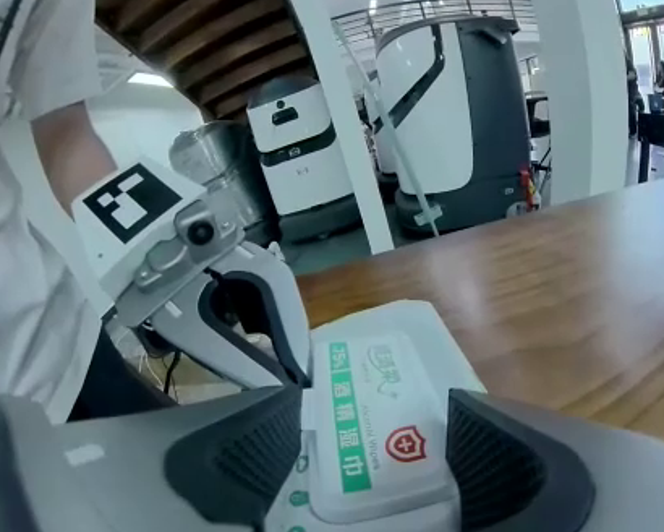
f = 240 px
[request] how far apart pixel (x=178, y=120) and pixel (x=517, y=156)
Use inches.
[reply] About 110.4 in.
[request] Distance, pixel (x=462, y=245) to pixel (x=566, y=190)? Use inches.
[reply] About 35.0 in.
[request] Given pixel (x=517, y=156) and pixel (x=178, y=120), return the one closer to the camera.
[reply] Pixel (x=517, y=156).
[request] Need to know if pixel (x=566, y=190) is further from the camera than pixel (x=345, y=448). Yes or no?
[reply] Yes.
